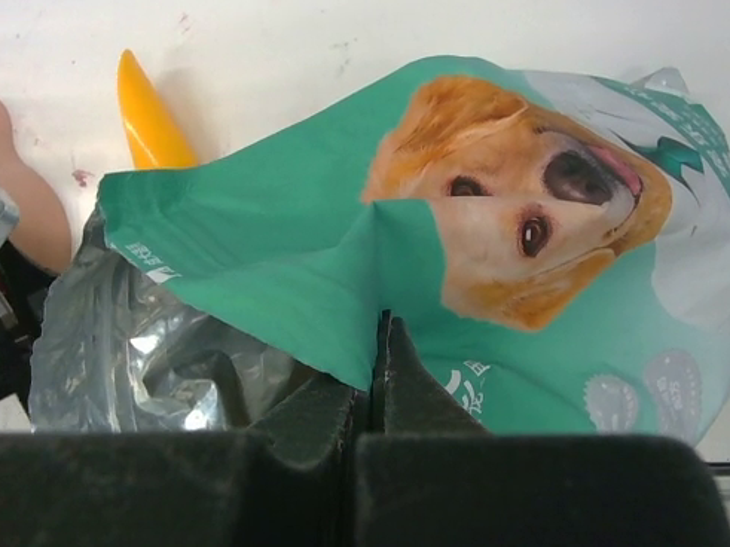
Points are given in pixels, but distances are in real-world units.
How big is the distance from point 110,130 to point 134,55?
0.063 m

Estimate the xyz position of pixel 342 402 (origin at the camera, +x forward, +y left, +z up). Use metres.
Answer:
(0.091, 0.003, -0.020)

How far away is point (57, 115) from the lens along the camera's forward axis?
1.598 feet

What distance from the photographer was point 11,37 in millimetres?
491

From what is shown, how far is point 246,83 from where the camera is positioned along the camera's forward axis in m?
0.463

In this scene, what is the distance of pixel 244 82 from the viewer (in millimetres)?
463

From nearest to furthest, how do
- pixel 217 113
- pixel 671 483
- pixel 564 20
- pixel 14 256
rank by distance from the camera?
1. pixel 671 483
2. pixel 14 256
3. pixel 564 20
4. pixel 217 113

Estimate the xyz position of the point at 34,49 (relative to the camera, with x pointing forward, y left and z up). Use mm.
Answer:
(488, 272, 185)

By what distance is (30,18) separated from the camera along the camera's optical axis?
0.488 meters

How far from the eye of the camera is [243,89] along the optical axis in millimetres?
463

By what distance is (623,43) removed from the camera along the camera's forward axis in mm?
418

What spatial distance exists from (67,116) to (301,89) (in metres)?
0.196

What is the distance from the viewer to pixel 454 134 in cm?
18.1

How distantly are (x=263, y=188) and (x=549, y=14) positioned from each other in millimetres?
356

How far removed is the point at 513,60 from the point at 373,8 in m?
0.116

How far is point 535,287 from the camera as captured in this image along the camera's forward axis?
0.188 m

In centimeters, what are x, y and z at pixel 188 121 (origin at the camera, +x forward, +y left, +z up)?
(47.1, 14.1, 12.2)

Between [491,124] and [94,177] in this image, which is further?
[94,177]

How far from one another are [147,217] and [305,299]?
0.059m

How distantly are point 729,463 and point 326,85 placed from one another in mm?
417

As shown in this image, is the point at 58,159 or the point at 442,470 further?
the point at 58,159

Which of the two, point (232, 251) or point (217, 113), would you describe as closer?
point (232, 251)

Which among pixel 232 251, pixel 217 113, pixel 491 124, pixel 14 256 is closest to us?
pixel 232 251
